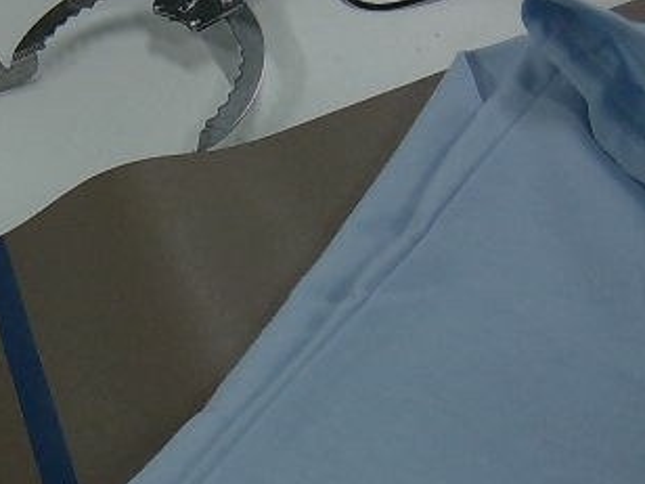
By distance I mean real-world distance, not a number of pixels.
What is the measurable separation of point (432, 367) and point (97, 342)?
102 mm

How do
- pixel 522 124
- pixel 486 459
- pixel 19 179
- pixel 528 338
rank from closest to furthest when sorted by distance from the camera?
pixel 486 459 → pixel 528 338 → pixel 522 124 → pixel 19 179

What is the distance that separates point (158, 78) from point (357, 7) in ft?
0.373

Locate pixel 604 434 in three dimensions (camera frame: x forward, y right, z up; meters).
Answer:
(0.271, 0.076, -0.053)

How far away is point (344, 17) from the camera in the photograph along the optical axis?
1.764ft

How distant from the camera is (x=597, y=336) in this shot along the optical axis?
290mm

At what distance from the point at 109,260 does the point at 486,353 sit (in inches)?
4.80

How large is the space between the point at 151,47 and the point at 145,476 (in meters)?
0.332

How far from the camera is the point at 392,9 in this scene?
0.540m

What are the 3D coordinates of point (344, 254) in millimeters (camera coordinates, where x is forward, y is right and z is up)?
(302, 7, -4)

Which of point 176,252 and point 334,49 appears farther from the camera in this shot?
point 334,49

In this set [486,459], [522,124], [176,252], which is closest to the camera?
[486,459]

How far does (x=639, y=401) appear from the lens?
0.908 ft

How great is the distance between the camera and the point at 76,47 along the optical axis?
53.6 centimetres

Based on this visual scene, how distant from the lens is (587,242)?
1.020 feet

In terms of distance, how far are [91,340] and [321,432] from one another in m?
0.079

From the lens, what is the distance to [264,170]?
1.097ft

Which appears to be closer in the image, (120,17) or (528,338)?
(528,338)

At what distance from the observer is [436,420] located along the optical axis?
0.905ft

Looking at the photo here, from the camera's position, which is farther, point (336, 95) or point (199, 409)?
point (336, 95)

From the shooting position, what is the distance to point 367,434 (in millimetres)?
274

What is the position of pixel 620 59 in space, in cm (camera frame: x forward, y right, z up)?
(32.0, 9.1, 5.5)

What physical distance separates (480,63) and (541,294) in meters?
0.089
